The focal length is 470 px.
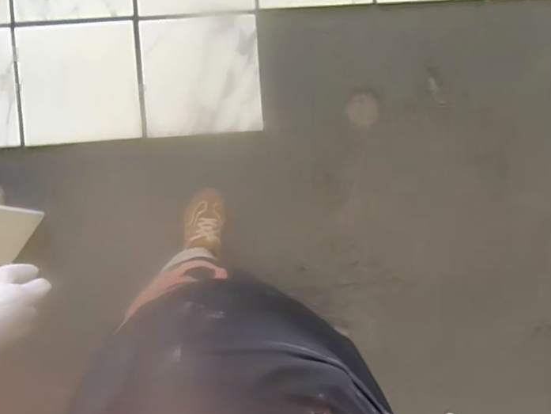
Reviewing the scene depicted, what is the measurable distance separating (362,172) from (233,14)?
543 mm

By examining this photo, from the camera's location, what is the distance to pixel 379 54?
127.1 cm

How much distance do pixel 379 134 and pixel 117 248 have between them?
0.766m

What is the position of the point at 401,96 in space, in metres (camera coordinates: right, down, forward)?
(0.335, -0.300, 1.303)

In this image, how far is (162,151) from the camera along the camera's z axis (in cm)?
121.6

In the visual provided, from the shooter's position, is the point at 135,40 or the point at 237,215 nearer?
the point at 135,40

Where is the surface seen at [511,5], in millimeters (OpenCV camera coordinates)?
(628, -539, 1309)

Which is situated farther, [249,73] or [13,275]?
[249,73]

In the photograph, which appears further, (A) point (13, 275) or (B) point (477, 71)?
(B) point (477, 71)

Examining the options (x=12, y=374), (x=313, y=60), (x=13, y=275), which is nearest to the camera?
(x=13, y=275)

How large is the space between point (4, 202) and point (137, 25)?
55.9cm

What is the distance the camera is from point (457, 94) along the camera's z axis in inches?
52.00

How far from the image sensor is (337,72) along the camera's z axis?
1.275 meters

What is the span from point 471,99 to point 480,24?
19.8cm

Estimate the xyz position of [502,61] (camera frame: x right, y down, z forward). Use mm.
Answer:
(618, -401, 1346)

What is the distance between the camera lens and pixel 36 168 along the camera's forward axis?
3.812 ft

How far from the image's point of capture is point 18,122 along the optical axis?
1122mm

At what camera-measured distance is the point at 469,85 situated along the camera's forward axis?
4.349 feet

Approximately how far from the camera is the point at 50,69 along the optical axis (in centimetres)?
112.2

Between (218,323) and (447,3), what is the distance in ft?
3.737

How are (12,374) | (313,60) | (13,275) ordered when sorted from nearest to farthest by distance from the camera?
(13,275), (12,374), (313,60)

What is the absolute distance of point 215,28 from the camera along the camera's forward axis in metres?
1.123

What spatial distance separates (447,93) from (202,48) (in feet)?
2.192
